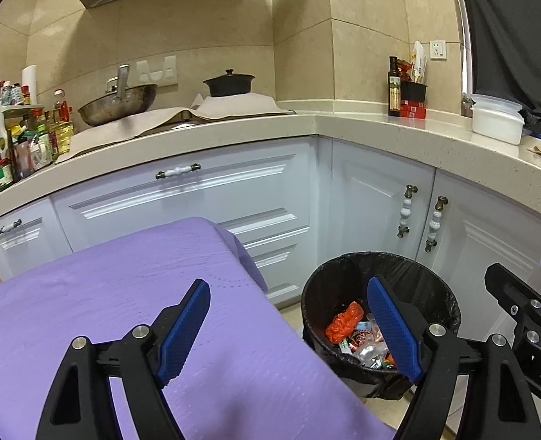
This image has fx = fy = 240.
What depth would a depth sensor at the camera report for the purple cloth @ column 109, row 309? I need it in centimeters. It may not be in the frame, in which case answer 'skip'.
25.9
